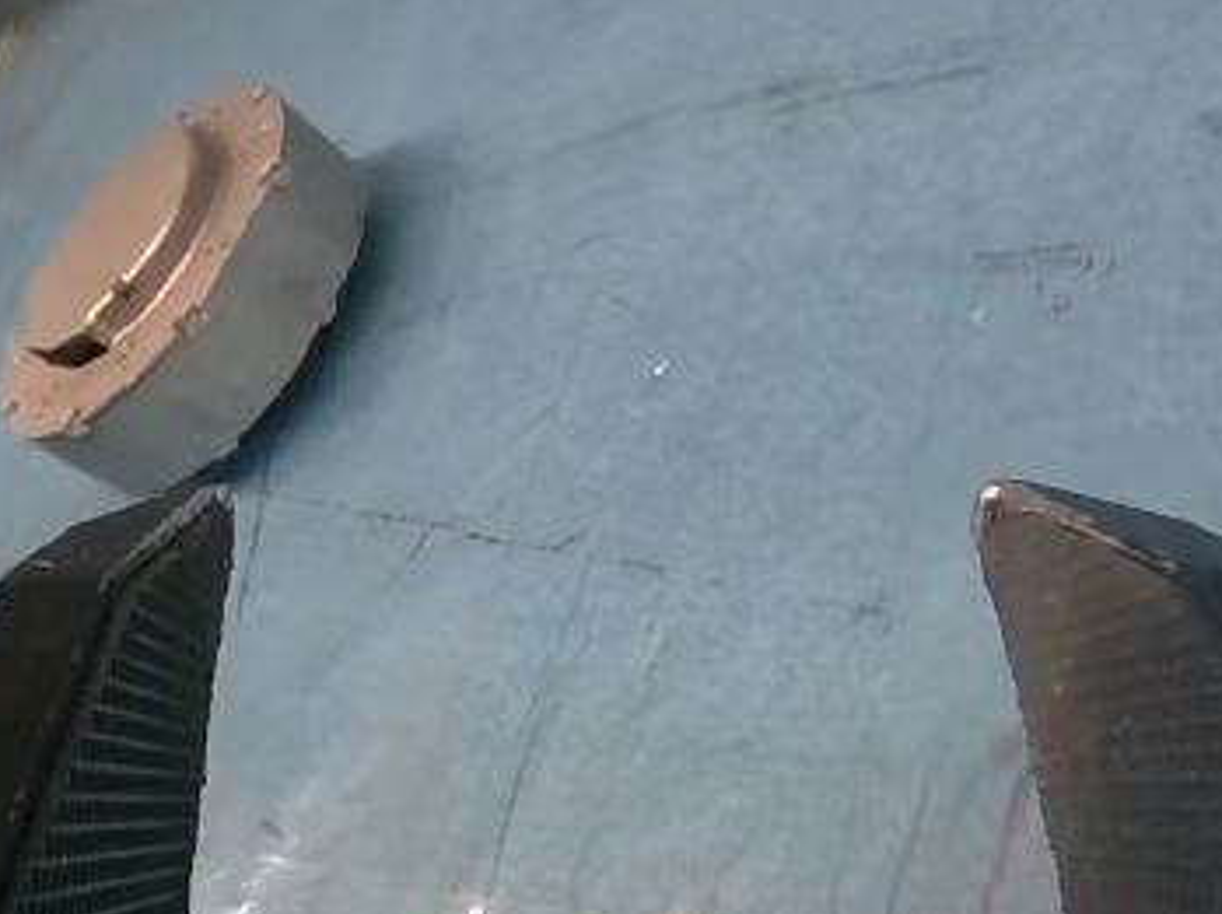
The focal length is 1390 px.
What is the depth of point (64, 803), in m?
0.068
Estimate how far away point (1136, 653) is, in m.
0.082
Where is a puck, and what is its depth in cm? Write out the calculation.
Position in the image: (180, 281)
Opposite edges: (70, 465), (303, 116)
Apparent span = √((303 - 70)² + (465 - 116)²) = 420 px
Physical span ≈ 8.9 cm
Distance = focal length × physical span / apparent span = 1390 × 8.9 / 420 = 29.5 cm
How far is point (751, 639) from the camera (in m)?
0.177
